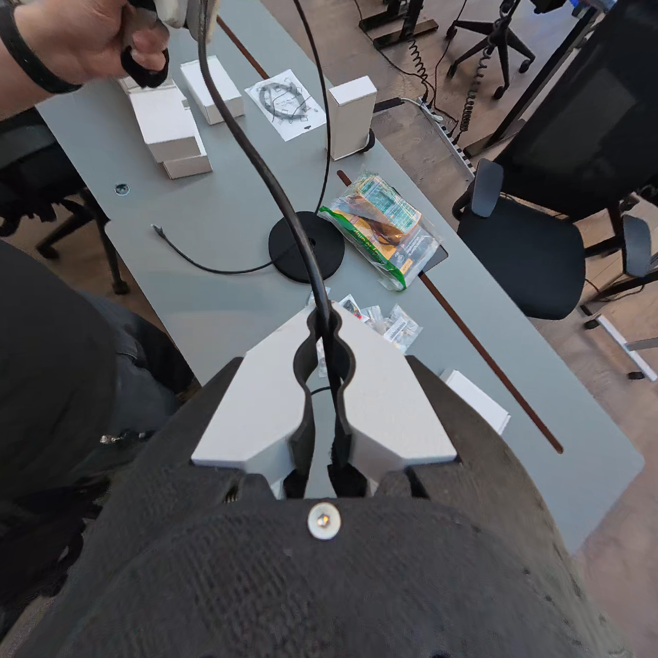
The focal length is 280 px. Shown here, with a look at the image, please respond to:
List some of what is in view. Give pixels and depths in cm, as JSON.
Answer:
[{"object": "grey table", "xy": [220, 199], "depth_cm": 70.8}]

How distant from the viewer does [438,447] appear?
0.067 m

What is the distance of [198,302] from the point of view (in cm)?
63.4

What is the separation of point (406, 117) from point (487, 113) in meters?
0.618

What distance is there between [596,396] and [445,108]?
2048mm

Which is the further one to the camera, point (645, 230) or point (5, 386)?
point (645, 230)

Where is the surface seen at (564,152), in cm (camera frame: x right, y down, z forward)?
(79.0, -59.2, 92.7)

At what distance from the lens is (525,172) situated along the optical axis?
101.8 cm

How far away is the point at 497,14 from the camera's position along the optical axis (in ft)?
7.298

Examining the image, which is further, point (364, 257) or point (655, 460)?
point (655, 460)

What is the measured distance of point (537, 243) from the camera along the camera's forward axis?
3.570 ft

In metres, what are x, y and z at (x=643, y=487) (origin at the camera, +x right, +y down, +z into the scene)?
(1.625, 0.817, 1.425)

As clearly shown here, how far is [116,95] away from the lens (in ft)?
2.477

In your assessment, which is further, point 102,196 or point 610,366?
point 610,366

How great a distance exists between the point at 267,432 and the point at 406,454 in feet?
0.113

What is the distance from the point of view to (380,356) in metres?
0.096

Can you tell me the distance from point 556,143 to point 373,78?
5.077ft

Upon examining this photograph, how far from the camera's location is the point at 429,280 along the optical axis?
2.369ft
